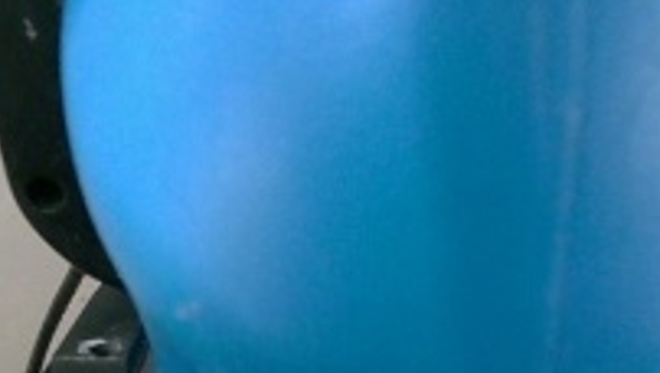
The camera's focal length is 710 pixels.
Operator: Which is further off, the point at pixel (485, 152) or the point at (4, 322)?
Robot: I think the point at (4, 322).
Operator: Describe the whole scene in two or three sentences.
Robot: A smooth, curved blue surface fills most of the view, very close to the camera and out of focus. Behind it on the left is a dark part with a rounded edge and a hole in it, with a thin dark cable and another dark piece below. A pale, plain background shows at the far left.
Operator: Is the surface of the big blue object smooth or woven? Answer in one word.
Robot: Smooth
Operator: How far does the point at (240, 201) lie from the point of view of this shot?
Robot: 4.5 cm or so.
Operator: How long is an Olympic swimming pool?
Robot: 50 metres
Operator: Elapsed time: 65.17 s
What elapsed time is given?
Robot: The elapsed time given is 65.17 seconds.
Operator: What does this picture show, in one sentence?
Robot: It shows a blurry close-up of a smooth blue object in front of some dark hardware and a cable.
